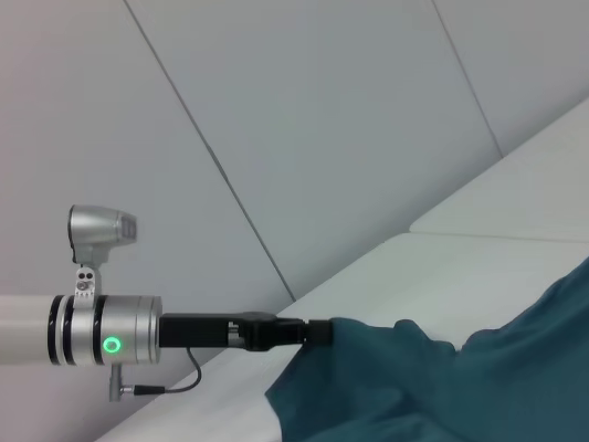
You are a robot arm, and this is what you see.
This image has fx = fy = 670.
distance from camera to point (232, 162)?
It's about 34.6in away.
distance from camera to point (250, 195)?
It's about 35.0in away.
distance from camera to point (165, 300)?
It's about 33.9in away.
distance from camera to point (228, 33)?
It's about 33.6in away.
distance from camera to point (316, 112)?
It's about 35.6in away.
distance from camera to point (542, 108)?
It's about 40.1in away.
